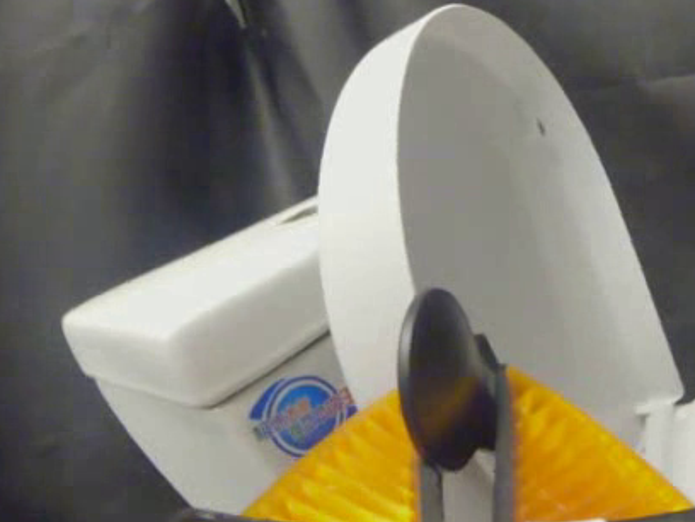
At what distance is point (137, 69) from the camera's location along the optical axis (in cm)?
48.9

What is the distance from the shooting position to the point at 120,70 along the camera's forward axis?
481 mm

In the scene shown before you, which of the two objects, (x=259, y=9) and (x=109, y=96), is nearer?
(x=109, y=96)

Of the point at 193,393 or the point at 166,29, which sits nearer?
the point at 193,393

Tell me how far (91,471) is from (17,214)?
0.283 meters

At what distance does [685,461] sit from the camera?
1.239 ft

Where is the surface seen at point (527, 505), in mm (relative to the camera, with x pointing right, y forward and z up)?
(29, 88, -52)

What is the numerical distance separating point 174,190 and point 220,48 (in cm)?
18.9

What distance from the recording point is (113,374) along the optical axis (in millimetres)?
224

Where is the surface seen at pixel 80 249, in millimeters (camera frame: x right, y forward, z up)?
(-247, 477, 1)

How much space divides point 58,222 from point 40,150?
76 mm

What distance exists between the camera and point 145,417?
0.233 m

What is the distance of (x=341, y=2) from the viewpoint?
57.0 centimetres

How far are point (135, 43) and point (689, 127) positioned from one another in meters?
0.557

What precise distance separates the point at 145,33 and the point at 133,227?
0.710ft

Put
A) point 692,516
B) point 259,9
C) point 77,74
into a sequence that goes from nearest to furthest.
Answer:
point 692,516 < point 77,74 < point 259,9

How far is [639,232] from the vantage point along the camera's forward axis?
1.752ft

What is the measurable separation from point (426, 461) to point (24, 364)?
489 mm

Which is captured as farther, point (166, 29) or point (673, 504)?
point (166, 29)

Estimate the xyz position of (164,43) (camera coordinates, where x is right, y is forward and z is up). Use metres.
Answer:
(-0.194, 0.503, 0.236)

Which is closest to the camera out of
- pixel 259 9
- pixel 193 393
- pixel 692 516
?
pixel 692 516

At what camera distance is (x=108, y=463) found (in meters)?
0.486

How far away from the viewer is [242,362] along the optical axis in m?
0.192
